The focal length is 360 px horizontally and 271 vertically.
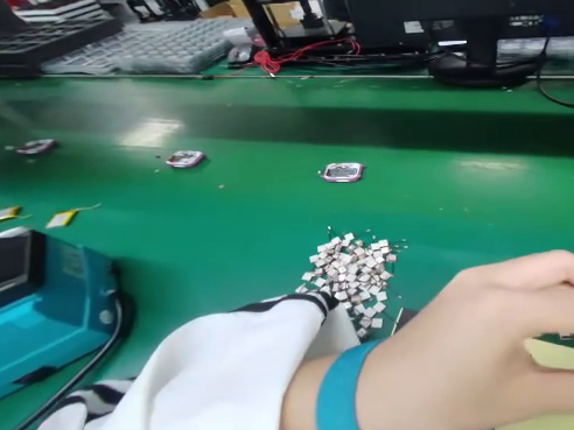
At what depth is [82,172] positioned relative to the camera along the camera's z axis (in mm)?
676

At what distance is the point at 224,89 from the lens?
846 millimetres

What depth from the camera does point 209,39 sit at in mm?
864

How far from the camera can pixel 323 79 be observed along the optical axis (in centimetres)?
65.8

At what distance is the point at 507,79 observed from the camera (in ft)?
1.587

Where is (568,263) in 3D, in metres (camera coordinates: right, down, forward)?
(0.118, 0.032, 0.139)

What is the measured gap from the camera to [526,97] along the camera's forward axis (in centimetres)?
45.8

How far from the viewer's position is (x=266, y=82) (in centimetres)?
76.1

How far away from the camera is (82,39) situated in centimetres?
112.7

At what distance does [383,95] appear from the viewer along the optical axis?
627 mm
